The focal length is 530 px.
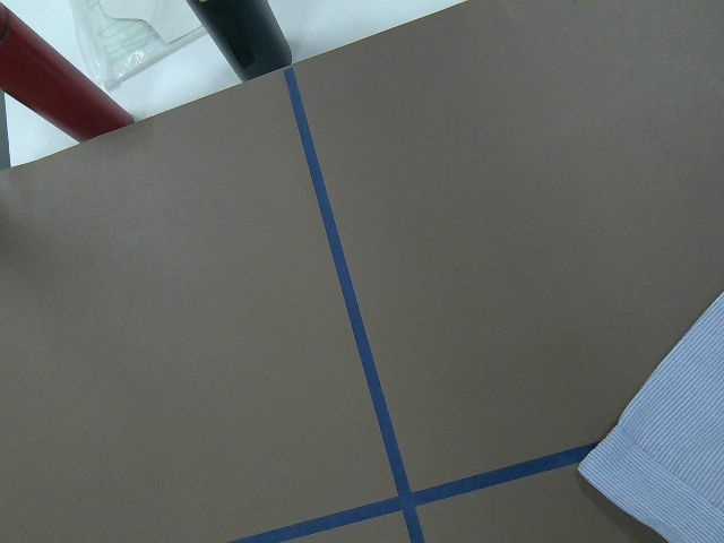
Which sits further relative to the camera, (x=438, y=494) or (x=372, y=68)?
(x=372, y=68)

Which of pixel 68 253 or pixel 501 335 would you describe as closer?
pixel 501 335

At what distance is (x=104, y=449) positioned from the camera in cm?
44.9

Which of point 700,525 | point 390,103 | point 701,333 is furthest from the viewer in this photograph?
point 390,103

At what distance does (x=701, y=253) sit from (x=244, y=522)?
0.41m

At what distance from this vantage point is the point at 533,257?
421 millimetres

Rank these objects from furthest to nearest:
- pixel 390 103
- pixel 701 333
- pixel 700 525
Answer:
pixel 390 103 → pixel 701 333 → pixel 700 525

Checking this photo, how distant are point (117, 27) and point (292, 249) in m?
0.46

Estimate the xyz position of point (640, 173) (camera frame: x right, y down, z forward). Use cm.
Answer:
(22.3, -8.1, 42.1)

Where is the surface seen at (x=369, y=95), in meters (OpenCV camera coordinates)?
(0.006, -0.164, 0.482)

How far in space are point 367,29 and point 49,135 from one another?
0.41m

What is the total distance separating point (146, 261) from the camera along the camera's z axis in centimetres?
48.4

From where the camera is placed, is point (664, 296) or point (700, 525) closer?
point (700, 525)

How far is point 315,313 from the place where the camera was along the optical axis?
44.3 centimetres

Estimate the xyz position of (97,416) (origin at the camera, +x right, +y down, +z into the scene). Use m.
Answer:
(-0.230, 0.124, 0.457)

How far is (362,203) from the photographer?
459 mm

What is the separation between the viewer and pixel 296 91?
49.7 cm

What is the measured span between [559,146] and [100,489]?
48.0cm

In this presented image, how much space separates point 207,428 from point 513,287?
275 millimetres

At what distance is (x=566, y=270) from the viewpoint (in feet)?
1.36

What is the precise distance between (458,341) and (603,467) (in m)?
0.13

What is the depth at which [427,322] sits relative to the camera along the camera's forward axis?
1.392 feet

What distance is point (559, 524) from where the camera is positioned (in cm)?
37.4
